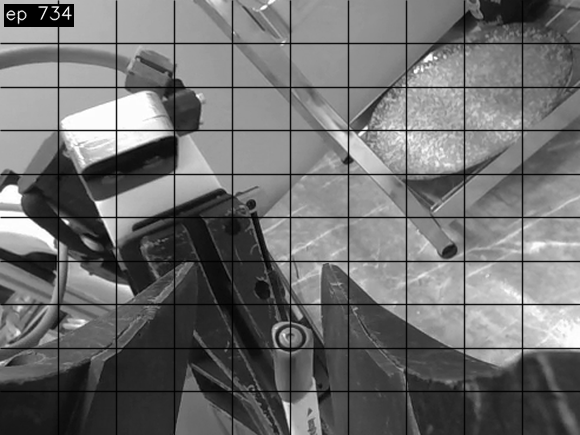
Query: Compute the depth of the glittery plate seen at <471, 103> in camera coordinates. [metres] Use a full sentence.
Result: Looking through the camera, the glittery plate seen at <471, 103> is about 0.618 m away.
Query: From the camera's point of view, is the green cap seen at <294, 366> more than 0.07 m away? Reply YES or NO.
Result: YES
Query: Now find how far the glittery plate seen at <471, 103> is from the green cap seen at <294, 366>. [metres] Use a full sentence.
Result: The distance of the green cap seen at <294, 366> from the glittery plate seen at <471, 103> is about 0.569 m.
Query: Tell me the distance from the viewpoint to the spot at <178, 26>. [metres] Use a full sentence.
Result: The distance between the camera and the spot at <178, 26> comes out to 0.663 m.
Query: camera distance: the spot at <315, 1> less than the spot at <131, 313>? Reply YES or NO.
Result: NO
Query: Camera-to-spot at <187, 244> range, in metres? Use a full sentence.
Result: The z-distance from the camera to the spot at <187, 244> is 0.205 m.
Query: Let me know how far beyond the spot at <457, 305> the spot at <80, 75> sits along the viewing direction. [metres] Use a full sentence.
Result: With the spot at <457, 305> set to zero depth, the spot at <80, 75> sits at 0.117 m.
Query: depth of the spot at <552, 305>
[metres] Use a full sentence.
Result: The distance between the lens and the spot at <552, 305> is 0.472 m.
